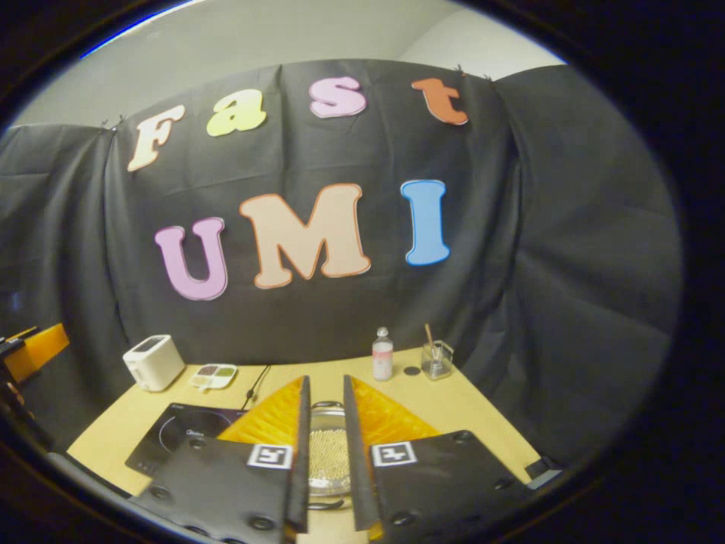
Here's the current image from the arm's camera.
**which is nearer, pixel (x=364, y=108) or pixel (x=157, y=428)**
pixel (x=157, y=428)

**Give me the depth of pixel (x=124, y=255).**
about 67.7 cm

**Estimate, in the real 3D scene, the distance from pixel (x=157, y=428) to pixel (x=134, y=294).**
about 72.8 cm

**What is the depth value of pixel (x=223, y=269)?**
about 77.3 cm

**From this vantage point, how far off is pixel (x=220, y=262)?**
about 76.7 cm

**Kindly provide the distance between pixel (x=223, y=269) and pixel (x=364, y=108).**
about 89.3 cm

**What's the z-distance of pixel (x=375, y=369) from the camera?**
about 72.0 cm

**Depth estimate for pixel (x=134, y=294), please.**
about 71.0 cm

